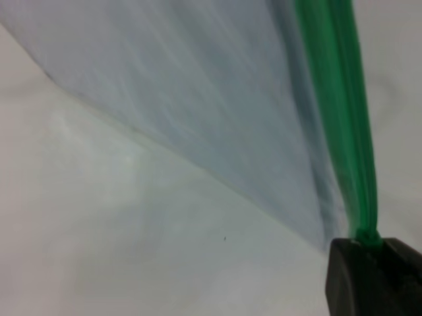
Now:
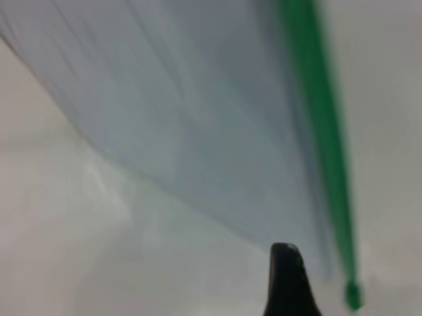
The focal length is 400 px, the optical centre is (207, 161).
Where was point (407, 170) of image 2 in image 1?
out of view
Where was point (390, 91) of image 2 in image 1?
out of view
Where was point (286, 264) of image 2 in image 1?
on the gripper
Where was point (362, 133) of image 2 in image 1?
out of view
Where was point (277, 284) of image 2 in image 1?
on the gripper
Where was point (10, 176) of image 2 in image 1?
out of view
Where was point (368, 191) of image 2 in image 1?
out of view
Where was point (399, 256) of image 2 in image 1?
out of view
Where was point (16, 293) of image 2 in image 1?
out of view
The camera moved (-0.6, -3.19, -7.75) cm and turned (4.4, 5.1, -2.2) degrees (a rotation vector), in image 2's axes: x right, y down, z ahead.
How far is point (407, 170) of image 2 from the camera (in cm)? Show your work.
In image 1: out of view, so can't triangulate
Depth by eye: about 25.6 cm
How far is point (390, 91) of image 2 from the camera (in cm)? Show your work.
In image 1: out of view, so can't triangulate
Depth by eye: about 27.4 cm
